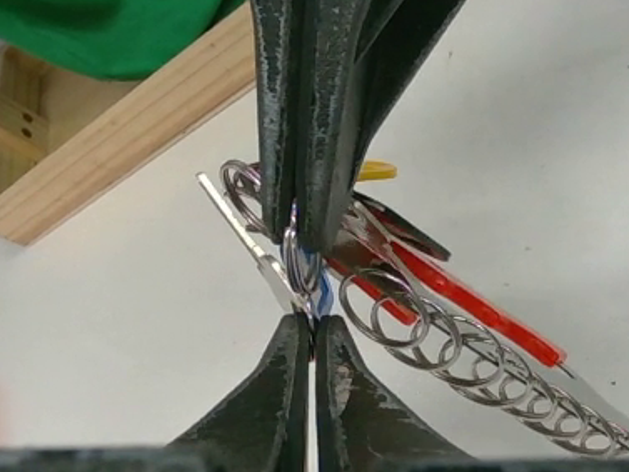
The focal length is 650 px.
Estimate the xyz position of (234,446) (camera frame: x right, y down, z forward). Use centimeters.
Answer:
(-0.9, 2.5, 7.6)

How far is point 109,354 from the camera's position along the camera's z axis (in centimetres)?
47.0

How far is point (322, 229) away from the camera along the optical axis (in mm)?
122

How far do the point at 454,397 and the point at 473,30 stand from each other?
0.728ft

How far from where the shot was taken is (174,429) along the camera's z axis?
1.330ft

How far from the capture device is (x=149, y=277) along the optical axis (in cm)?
47.8

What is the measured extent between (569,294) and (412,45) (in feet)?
0.638

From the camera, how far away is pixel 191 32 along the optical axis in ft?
1.747

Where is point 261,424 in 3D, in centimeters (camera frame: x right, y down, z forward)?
(-0.7, 2.5, 8.5)

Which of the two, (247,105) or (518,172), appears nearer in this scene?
(518,172)

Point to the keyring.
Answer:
(301, 261)

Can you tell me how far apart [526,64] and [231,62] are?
0.213 meters

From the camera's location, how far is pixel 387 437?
0.079 meters

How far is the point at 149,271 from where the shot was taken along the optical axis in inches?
18.96

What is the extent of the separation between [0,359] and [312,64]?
52.4cm

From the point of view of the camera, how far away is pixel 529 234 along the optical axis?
1.058ft

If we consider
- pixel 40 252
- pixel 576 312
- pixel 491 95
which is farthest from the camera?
pixel 40 252

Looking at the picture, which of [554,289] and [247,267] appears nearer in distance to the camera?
[554,289]

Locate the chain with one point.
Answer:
(481, 352)
